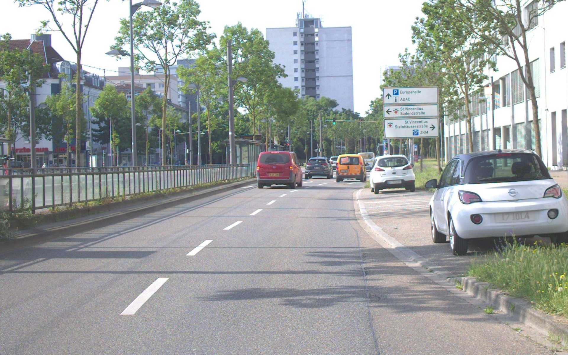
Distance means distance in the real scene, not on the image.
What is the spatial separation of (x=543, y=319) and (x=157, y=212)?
18.9 m

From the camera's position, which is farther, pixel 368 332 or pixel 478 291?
pixel 478 291

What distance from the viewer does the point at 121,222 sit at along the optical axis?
2274cm

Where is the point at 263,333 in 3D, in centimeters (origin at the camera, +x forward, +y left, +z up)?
(874, 16, -136)

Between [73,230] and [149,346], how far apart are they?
41.0ft

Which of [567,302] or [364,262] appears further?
[364,262]

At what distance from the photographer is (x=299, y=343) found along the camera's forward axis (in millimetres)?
8232

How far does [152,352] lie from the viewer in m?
7.96

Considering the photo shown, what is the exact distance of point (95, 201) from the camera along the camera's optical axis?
80.8 ft

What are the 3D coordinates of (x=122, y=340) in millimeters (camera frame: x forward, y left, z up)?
(8479, 1338, -1384)

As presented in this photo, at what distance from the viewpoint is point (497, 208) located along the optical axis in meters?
14.2

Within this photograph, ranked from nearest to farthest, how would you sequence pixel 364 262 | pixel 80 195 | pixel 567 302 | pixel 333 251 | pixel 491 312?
pixel 567 302
pixel 491 312
pixel 364 262
pixel 333 251
pixel 80 195

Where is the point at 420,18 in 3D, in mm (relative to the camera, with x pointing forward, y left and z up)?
(40637, -5565, 6188)

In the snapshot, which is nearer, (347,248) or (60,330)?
(60,330)

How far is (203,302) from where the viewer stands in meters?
10.6

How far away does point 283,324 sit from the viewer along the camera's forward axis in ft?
30.2

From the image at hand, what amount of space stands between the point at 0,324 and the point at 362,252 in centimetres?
762

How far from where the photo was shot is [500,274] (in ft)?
35.0

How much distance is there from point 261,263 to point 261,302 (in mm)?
3808

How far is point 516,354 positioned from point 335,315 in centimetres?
239

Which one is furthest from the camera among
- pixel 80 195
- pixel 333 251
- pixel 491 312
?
pixel 80 195

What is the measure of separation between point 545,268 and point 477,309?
80 cm

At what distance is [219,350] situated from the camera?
800cm
